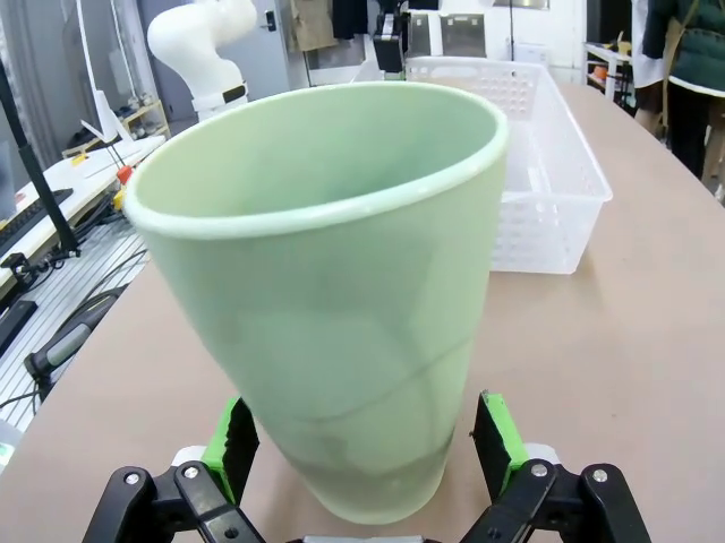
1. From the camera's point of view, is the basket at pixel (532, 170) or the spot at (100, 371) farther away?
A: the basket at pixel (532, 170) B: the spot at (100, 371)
A
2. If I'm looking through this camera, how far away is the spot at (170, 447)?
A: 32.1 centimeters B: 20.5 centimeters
B
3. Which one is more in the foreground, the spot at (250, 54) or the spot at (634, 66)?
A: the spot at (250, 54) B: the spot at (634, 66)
B
